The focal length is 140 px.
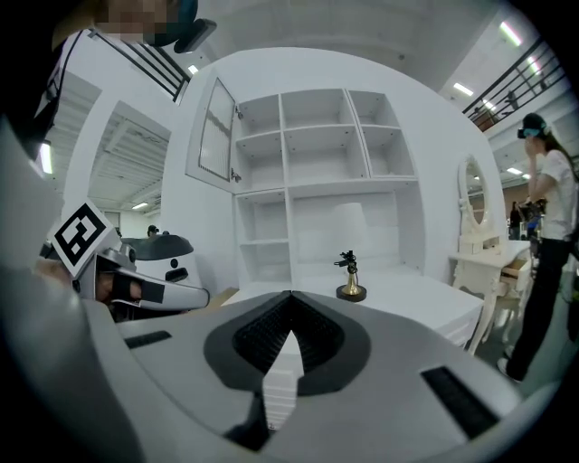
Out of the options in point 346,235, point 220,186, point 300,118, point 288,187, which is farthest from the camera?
point 300,118

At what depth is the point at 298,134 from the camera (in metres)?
0.68

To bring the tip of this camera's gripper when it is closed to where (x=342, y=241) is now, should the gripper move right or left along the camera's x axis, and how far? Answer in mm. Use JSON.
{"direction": "right", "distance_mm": 199}

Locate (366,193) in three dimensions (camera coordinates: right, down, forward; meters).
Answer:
(0.499, -0.231, 0.827)

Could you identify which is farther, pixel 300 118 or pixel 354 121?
pixel 300 118

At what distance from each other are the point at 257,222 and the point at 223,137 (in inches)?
21.96

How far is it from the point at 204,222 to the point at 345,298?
3.781 ft

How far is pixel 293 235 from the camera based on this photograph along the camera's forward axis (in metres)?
0.66

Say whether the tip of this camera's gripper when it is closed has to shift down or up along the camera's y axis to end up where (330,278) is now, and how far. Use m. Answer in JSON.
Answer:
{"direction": "down", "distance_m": 0.250}

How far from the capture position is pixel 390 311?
1.222 feet

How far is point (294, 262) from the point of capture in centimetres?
66.7

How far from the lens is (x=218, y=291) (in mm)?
1022

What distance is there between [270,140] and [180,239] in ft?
2.70

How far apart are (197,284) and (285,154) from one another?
0.98m

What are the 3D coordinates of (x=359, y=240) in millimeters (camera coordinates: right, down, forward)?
(247, 44, 467)

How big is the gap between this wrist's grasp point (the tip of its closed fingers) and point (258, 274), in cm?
83.9

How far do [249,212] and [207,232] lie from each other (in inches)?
20.22

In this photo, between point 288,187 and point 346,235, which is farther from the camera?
point 288,187

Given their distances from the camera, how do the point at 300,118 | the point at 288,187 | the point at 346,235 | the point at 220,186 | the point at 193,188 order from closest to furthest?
the point at 346,235 → the point at 220,186 → the point at 288,187 → the point at 300,118 → the point at 193,188

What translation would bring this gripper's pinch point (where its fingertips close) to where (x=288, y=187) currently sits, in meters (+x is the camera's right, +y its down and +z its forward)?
(-0.009, -0.249, 0.542)

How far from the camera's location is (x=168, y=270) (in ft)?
1.94

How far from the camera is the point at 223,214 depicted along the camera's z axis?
3.356 ft

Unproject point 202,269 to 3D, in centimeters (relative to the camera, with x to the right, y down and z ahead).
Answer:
(-78.1, 36.0, 104.8)

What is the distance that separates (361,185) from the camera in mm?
666

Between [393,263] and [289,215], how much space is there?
0.77 m

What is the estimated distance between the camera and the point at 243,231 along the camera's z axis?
2.428ft
